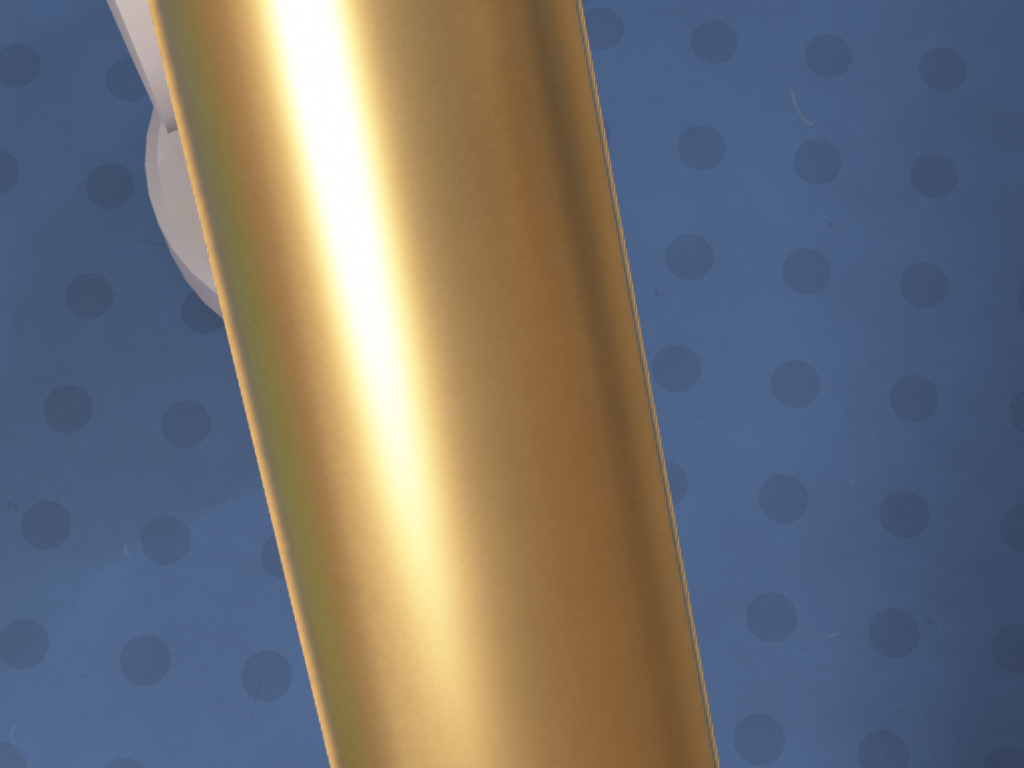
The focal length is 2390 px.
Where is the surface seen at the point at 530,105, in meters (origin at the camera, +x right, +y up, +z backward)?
(0.003, 0.039, -0.332)

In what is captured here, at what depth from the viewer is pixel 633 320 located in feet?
1.176

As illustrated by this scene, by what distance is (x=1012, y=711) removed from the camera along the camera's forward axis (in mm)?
676

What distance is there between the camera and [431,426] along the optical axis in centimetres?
33.8

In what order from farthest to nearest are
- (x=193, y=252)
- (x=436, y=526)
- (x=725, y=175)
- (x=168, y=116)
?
(x=725, y=175) > (x=193, y=252) > (x=168, y=116) > (x=436, y=526)

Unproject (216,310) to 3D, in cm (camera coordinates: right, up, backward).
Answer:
(-8.7, 2.2, -70.1)

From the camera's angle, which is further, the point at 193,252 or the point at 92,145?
the point at 92,145

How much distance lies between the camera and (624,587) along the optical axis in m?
0.355

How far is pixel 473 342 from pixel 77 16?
17.09 inches

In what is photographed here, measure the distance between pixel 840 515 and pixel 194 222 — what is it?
0.204 meters

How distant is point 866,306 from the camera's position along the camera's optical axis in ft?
2.328

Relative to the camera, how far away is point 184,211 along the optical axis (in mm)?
681

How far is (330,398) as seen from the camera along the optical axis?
34.0 centimetres

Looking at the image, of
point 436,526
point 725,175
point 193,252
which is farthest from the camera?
point 725,175

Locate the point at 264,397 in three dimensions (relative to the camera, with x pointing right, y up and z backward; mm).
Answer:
(-36, -2, -350)

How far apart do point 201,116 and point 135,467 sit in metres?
0.371

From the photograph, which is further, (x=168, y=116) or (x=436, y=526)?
(x=168, y=116)

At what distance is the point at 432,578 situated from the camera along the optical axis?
1.135ft

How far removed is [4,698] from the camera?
67.7cm

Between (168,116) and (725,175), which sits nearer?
(168,116)

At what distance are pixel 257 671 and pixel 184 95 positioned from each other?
1.189 ft

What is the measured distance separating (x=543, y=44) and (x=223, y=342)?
386 millimetres

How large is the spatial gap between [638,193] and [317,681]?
1.207ft
